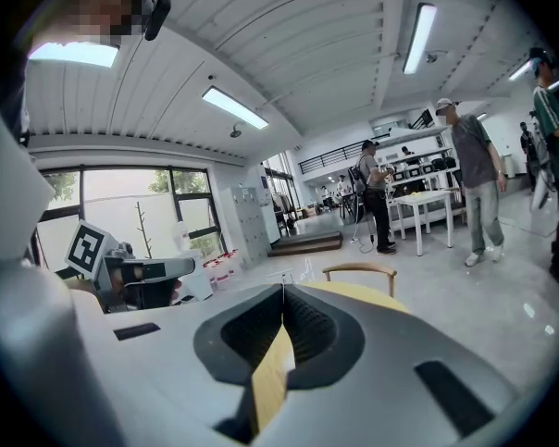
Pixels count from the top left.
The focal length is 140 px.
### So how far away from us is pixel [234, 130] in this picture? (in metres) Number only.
2.01

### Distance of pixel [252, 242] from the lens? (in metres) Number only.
3.22

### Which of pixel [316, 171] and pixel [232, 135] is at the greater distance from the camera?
pixel [316, 171]

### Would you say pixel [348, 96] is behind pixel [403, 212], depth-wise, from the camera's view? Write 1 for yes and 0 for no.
0

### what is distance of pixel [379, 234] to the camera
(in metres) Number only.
1.91

